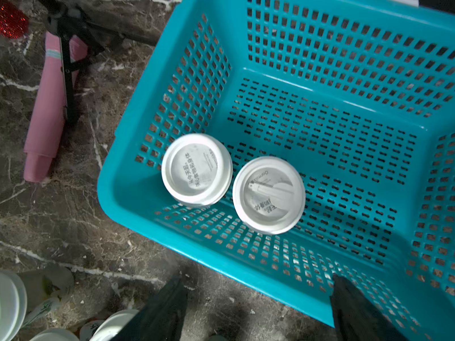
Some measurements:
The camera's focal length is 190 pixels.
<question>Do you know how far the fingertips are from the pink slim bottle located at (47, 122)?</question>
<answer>Around 36.6 cm, I'd say.</answer>
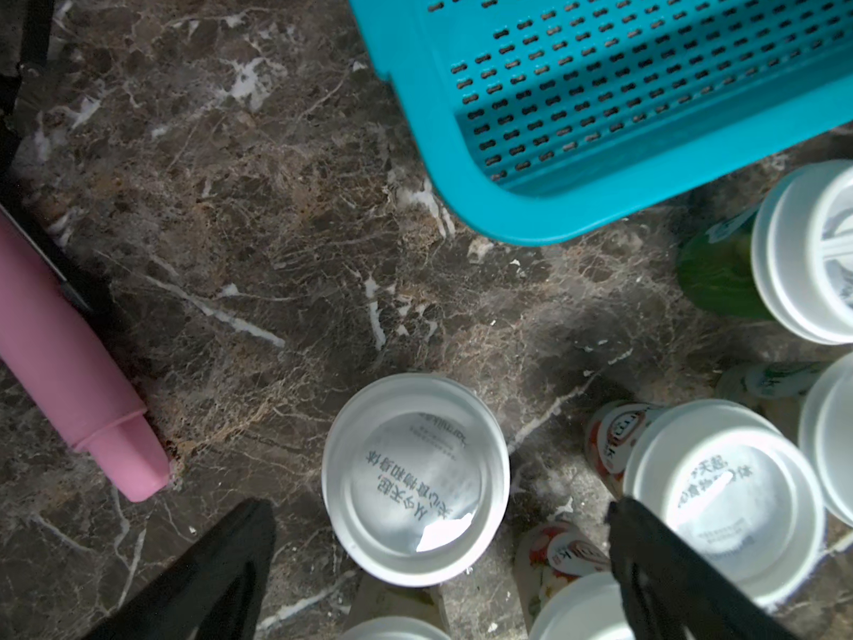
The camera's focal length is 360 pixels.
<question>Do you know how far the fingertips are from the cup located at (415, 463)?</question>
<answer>Around 4.1 cm, I'd say.</answer>
